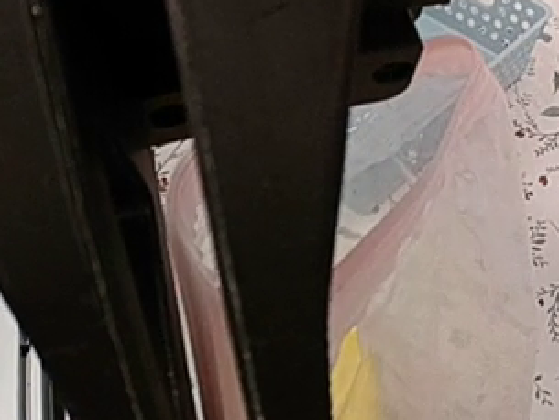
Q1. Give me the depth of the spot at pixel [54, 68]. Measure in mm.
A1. about 52 millimeters

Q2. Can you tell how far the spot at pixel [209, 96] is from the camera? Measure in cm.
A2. about 5.3 centimeters

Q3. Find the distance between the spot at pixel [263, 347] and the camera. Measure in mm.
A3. about 57 millimeters

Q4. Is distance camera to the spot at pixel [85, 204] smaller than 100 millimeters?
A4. yes

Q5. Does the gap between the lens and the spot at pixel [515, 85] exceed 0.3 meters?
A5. yes

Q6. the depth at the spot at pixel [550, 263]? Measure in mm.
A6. about 476 millimeters

